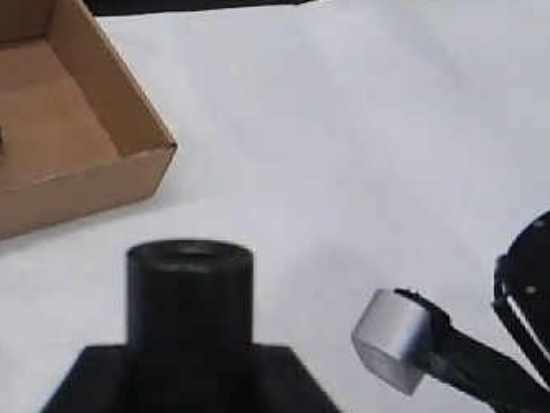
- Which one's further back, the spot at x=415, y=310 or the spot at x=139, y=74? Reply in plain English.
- That's the spot at x=139, y=74.
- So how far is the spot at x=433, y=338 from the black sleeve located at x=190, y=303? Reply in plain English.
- About 8.6 inches.
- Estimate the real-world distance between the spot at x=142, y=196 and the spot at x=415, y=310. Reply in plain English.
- Roughly 8.8 inches in a straight line.
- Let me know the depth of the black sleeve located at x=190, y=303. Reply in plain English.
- I'd say 4.2 inches.
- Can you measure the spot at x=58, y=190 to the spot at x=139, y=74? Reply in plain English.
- Looks like 6.2 inches.
